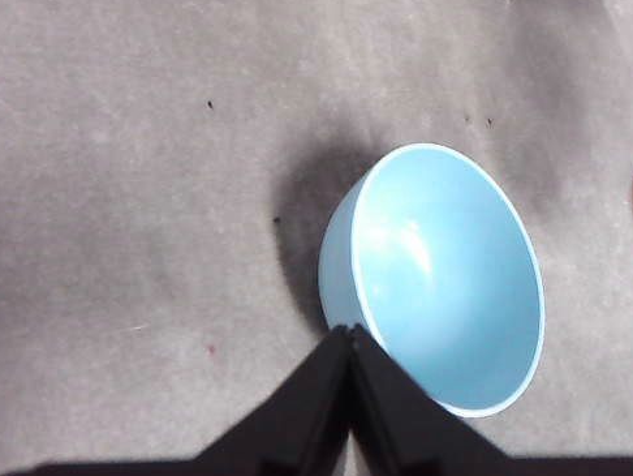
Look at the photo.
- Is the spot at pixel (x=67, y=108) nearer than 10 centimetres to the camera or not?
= Nope.
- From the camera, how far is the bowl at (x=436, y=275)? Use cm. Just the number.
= 31.9
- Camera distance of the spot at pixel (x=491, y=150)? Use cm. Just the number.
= 39.8
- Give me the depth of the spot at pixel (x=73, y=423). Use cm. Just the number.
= 20.8
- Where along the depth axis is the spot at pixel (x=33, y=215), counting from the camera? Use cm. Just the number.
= 21.9
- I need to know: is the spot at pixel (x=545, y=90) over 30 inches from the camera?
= Nope.
